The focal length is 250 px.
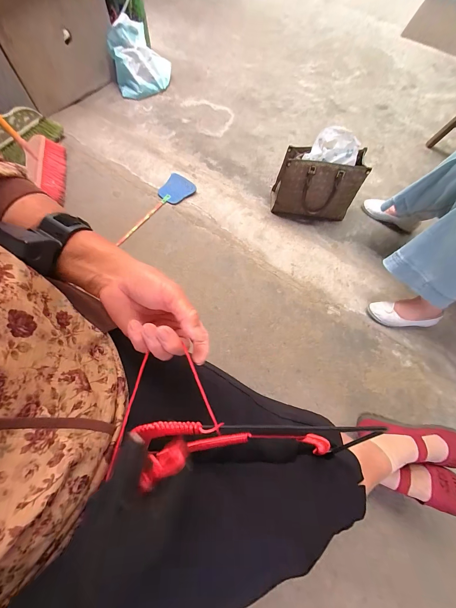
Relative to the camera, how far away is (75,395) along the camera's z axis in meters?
0.23

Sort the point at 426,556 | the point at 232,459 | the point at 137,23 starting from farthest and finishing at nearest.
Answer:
the point at 137,23 → the point at 426,556 → the point at 232,459

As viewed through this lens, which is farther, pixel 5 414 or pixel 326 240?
pixel 326 240

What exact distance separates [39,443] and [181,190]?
1.04m

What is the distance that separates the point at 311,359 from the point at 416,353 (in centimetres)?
36.4

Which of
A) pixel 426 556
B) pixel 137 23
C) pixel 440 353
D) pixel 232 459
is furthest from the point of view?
pixel 137 23

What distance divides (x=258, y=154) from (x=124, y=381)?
1.29 m

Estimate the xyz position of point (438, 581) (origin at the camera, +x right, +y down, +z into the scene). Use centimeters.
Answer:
(51.0, 67.3, 59.7)

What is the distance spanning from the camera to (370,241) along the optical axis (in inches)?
40.36

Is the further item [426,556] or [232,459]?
[426,556]

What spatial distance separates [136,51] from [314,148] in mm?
1255

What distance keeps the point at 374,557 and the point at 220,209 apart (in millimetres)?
1173

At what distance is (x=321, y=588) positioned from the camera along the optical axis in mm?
583

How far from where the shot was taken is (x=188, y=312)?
247 millimetres

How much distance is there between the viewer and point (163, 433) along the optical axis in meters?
0.24

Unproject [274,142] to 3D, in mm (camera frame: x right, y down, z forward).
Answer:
(236, -821, 1255)

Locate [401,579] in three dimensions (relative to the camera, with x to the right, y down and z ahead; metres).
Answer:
(0.413, 0.655, 0.585)

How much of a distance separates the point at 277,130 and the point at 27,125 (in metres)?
1.17

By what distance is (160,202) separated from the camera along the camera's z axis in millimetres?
1028

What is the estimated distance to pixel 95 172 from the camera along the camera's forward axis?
1102mm

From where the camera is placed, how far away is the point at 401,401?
0.76 meters

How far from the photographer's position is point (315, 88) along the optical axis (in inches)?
55.67

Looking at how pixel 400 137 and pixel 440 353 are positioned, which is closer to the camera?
pixel 440 353
